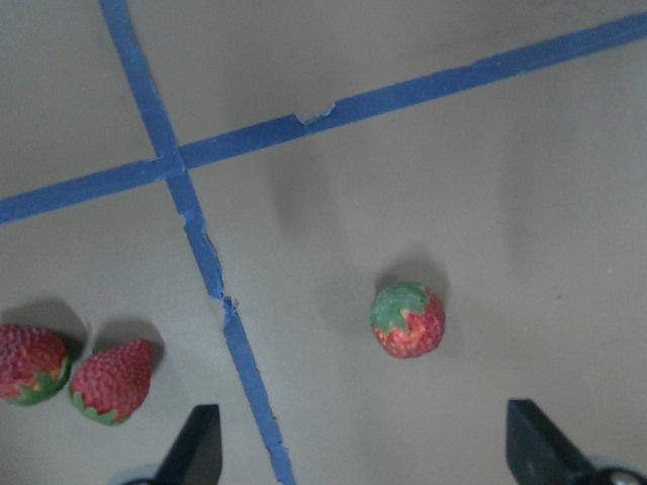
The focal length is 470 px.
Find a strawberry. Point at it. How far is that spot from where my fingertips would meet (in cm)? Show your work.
Where the fingertips would meet: pixel (360, 412), depth ≈ 16.0 cm
Strawberry: pixel (407, 313), depth ≈ 19.0 cm
Forward = object depth - fingertip depth = 19.0 - 16.0 = 3.0 cm
Right of the fingertips ≈ 2.1 cm
Down from the fingertips ≈ -2.9 cm
Total distance = √(forward² + right² + down²) = √(3.0² + 2.1² + (-2.9)²) = 4.7 cm
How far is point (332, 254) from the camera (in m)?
0.21
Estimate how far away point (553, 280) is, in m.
0.22
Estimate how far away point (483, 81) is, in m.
0.19
